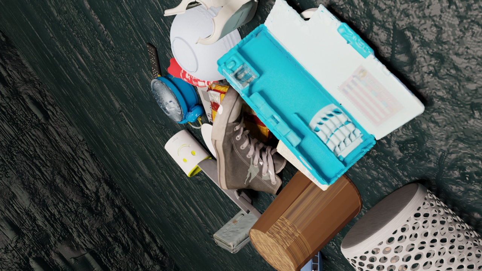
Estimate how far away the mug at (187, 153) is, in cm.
94.3
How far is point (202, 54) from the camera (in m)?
0.573
